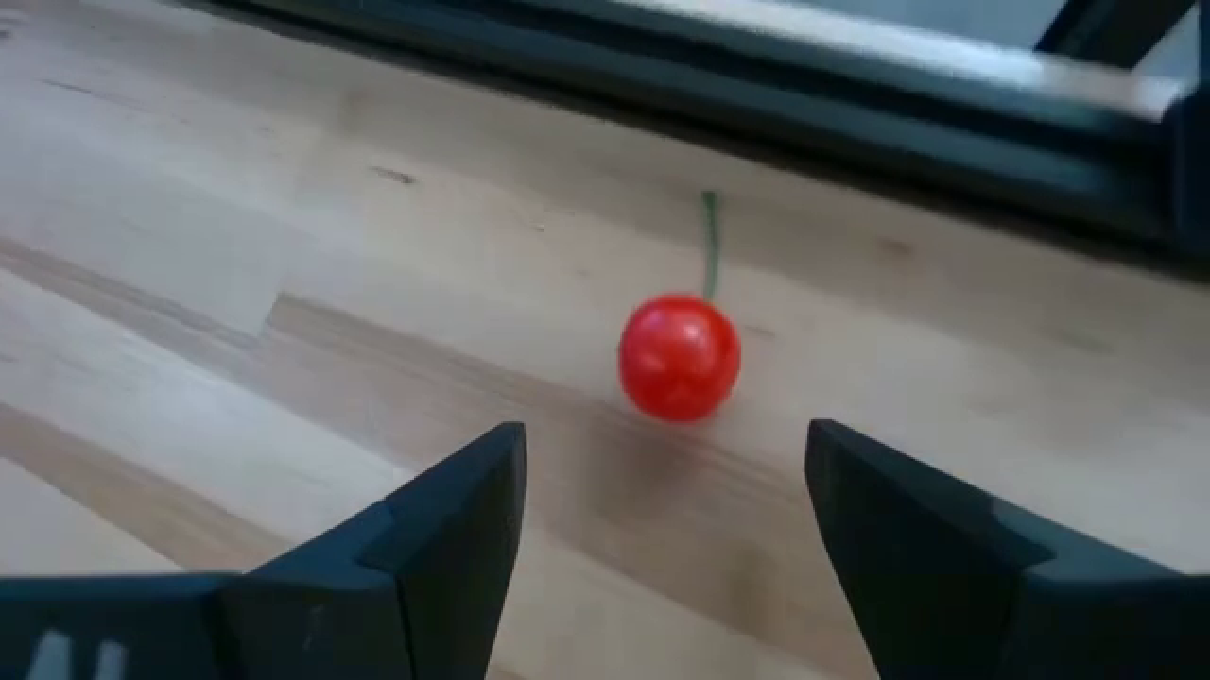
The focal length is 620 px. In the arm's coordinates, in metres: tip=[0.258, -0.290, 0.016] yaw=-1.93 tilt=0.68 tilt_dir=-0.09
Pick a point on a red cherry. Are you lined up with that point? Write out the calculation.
Red cherry: pixel (679, 356)
Spot straight below the gripper: (688, 460)
Offset right in the image ≈ 0.001 m
Offset up in the image ≈ 0.017 m
Image right, in the arm's axes = (cos(yaw), sin(yaw)) = (cos(-1.93), sin(-1.93)) = (-0.352, -0.936)
Image up, in the arm's axes = (-sin(yaw), cos(yaw)) = (0.936, -0.352)
Move = offset right · image right + offset up · image up = 0.001 · (-0.352, -0.936) + 0.017 · (0.936, -0.352) = (0.016, -0.007) m
Goal = tip + move = (0.258, -0.290) + (0.016, -0.007) = (0.274, -0.297) m
Length of the move = √(0.016² + (-0.007)²) = 0.017 m
Lined up (within 0.02 m)? 0.017 < 0.02, so yes
